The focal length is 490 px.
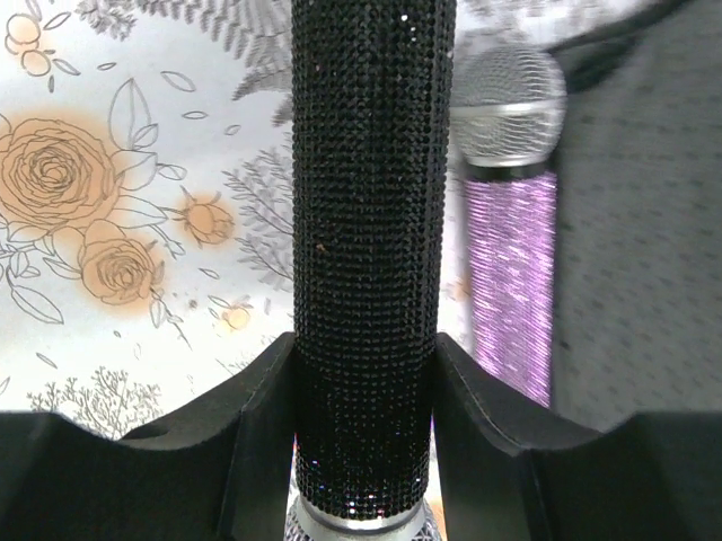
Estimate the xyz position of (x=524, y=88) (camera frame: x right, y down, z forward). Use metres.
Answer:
(0.070, -0.078, 0.206)

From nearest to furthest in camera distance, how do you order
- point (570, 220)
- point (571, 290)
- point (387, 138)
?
point (387, 138)
point (570, 220)
point (571, 290)

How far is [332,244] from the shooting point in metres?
0.11

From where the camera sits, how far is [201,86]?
0.635 feet

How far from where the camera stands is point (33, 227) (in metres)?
0.18

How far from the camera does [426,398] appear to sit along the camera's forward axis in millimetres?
124

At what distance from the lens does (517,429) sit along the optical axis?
0.236ft

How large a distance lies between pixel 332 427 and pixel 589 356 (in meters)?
0.24

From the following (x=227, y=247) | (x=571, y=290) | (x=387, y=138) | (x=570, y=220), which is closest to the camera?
(x=387, y=138)

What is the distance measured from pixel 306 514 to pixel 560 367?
213 millimetres

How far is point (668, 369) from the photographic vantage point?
1.192ft

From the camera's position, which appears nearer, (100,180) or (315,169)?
(315,169)

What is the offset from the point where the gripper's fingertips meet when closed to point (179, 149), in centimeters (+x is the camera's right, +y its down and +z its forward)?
(-7.4, -6.9, 4.6)

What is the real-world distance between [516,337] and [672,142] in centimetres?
16.9

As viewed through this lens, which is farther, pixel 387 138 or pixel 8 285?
pixel 8 285

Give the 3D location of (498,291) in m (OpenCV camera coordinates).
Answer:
(0.069, 0.010, 0.241)

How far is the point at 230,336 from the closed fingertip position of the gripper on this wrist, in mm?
94

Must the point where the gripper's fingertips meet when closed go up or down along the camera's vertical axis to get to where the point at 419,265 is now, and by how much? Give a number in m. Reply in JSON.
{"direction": "up", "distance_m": 0.022}

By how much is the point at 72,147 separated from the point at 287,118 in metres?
0.08

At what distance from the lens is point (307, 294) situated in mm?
117

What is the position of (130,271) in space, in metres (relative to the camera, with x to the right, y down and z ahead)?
(-0.092, 0.000, 0.196)

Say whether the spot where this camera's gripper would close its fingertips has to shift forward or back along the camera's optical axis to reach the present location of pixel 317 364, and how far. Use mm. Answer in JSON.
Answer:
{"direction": "back", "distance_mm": 31}

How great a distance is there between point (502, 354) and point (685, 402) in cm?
23.6

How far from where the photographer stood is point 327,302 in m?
0.11

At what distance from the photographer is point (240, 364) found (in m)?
0.23

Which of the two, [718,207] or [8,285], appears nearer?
[8,285]

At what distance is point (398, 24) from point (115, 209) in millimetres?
139
